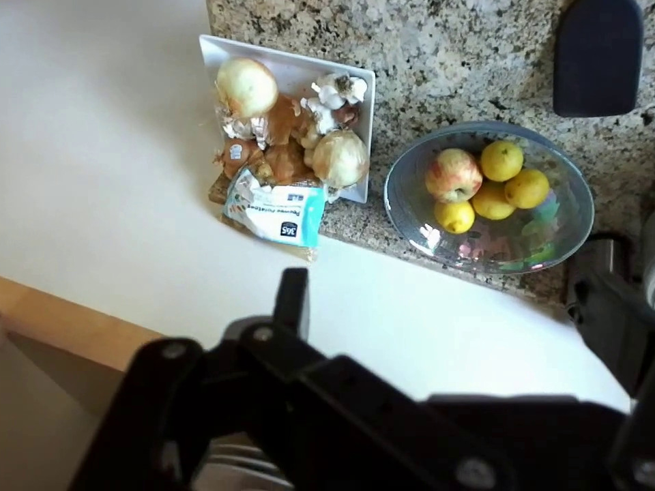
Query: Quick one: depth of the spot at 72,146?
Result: 1.006 meters.
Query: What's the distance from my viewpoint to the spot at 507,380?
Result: Around 0.757 meters.
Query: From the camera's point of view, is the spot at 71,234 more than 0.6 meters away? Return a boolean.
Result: true
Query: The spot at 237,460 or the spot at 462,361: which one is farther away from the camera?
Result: I think the spot at 462,361.
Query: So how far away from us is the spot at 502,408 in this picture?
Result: About 0.093 meters.
